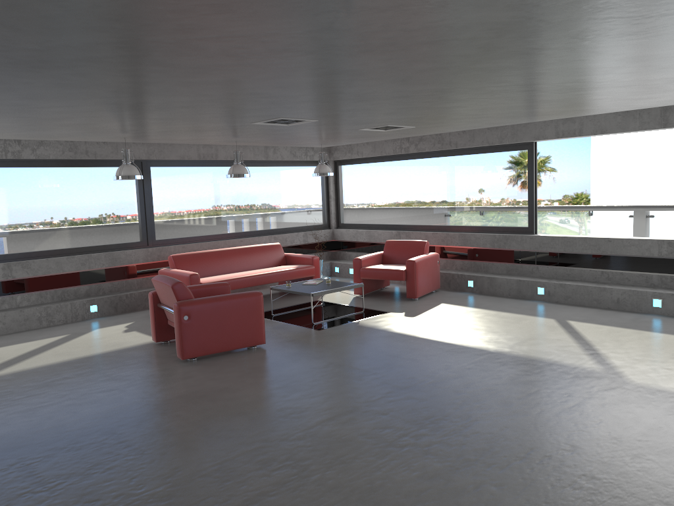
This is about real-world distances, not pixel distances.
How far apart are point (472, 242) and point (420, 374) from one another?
4996mm

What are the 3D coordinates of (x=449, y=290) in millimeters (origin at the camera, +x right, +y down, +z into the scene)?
(1951, 658, 10145)

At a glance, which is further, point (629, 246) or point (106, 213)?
point (106, 213)

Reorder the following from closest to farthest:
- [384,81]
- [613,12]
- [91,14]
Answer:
1. [91,14]
2. [613,12]
3. [384,81]

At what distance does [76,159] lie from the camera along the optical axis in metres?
9.07

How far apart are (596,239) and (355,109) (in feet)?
15.4

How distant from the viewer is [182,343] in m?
6.38

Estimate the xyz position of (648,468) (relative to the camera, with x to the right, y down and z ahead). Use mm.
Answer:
(1958, 1357, 3674)

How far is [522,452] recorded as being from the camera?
3957mm

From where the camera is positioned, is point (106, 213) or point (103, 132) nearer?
point (103, 132)

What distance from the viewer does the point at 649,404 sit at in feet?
15.5

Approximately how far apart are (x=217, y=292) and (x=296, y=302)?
7.52 feet

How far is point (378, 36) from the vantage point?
3.17m

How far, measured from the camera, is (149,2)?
8.11 ft

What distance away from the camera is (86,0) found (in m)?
2.42

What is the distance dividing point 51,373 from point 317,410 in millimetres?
3200

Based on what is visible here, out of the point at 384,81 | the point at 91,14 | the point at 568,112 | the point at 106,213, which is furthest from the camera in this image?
the point at 106,213

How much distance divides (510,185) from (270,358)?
5466mm

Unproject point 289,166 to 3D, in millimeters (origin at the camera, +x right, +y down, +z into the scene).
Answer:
(-985, -1786, 12048)

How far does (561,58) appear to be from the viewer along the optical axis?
3931mm

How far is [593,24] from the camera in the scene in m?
3.11

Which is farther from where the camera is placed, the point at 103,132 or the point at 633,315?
the point at 633,315

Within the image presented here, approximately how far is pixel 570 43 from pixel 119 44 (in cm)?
260
